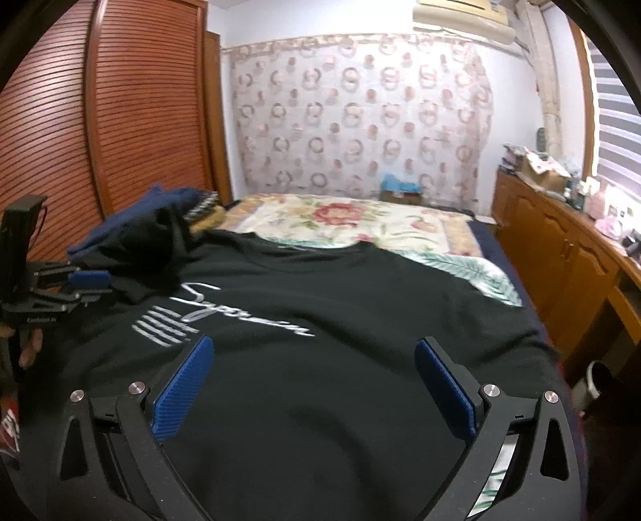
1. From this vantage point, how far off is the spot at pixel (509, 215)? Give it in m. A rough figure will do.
I'd estimate 1.42 metres.
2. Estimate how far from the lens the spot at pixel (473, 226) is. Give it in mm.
The spot at pixel (473, 226) sits about 1114 millimetres away.
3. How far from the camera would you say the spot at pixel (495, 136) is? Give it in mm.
It's 1413 millimetres away.
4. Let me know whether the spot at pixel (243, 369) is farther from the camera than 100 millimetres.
yes
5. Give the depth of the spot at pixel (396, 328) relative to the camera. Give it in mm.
226 millimetres from the camera.
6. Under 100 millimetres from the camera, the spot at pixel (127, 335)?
no
